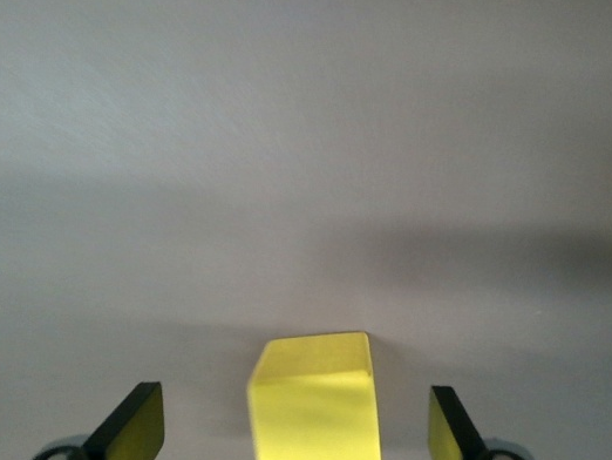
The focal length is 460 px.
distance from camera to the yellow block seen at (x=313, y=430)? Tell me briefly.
Estimated at 18 cm.

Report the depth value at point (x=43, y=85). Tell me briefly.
Somewhere near 22 cm.

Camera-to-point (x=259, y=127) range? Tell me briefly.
22 cm.

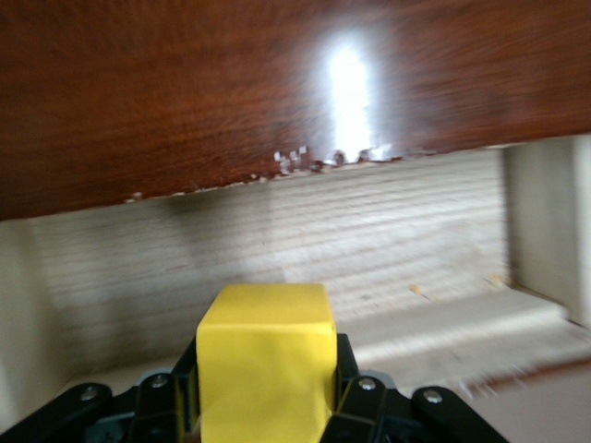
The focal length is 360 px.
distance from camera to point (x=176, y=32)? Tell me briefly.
Estimated at 13 cm.

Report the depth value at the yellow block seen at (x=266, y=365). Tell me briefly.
Somewhere near 13 cm.

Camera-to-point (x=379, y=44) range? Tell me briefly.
14 cm.

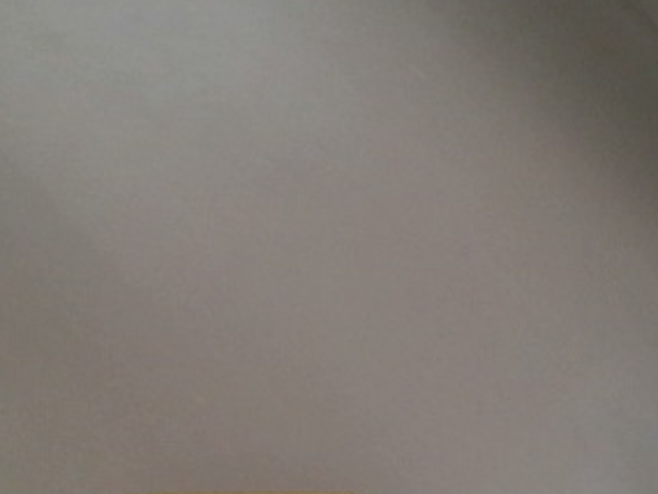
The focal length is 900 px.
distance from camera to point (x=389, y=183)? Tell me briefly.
Estimated at 59 cm.

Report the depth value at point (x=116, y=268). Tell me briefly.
Somewhere near 58 cm.

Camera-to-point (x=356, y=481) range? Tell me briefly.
59 cm.

